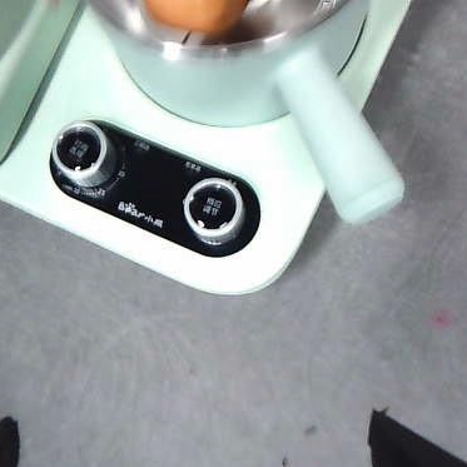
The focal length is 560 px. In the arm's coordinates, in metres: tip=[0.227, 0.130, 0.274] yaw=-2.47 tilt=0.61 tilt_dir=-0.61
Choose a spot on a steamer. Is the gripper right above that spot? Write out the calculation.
Steamer: pixel (232, 75)
Spot straight below the gripper: (266, 423)
Offset right in the image: about -0.005 m
Offset up in the image: about 0.164 m
Image right, in the arm's axes = (cos(yaw), sin(yaw)) = (cos(-2.47), sin(-2.47)) = (-0.783, -0.622)
Image up, in the arm's axes = (-sin(yaw), cos(yaw)) = (0.622, -0.783)
Move = offset right * image right + offset up * image up = -0.005 * (-0.783, -0.622) + 0.164 * (0.622, -0.783) = (0.106, -0.125) m
Target = tip + move = (0.227, 0.130) + (0.106, -0.125) = (0.333, 0.005) m
Distance to move = sqrt(0.106^2 + (-0.125)^2) = 0.164 m
Lined up (within 0.02 m)? 0.164 >= 0.02, so no
